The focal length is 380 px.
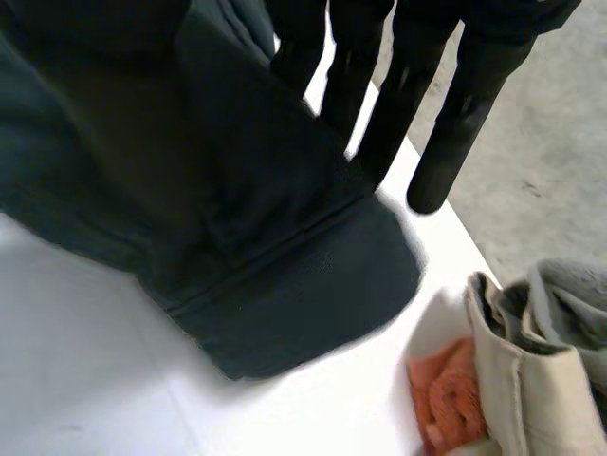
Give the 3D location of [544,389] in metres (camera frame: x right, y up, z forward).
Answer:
(0.109, -0.074, 0.165)

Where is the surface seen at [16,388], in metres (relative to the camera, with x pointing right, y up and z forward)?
(-0.086, -0.049, 0.112)

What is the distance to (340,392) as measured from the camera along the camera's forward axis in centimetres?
20.8

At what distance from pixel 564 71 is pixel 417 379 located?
469 millimetres

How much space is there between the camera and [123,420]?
0.418 ft

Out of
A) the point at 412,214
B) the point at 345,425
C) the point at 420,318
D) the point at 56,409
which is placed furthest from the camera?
the point at 412,214

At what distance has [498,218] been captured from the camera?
1.853 feet

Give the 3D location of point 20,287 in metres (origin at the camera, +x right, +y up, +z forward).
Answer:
(-0.095, -0.021, 0.125)

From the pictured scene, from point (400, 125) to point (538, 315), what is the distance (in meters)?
0.173

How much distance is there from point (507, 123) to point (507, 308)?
35.1cm

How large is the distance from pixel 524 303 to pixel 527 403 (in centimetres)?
12.4

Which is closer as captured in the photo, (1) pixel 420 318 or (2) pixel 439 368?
(2) pixel 439 368

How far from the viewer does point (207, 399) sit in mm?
152

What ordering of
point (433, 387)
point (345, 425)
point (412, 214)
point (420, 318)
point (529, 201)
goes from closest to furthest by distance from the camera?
point (345, 425) → point (433, 387) → point (420, 318) → point (412, 214) → point (529, 201)

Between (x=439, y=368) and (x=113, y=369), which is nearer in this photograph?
(x=113, y=369)

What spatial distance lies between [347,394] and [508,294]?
17.3cm

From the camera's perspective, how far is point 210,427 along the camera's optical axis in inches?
5.81

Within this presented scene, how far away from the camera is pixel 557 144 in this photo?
507mm

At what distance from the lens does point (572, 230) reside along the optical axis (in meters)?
0.518

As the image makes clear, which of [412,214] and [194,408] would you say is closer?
[194,408]

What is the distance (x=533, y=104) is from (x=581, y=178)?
120 millimetres

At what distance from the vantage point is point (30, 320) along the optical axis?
12.2 centimetres

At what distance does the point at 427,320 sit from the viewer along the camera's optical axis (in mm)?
326
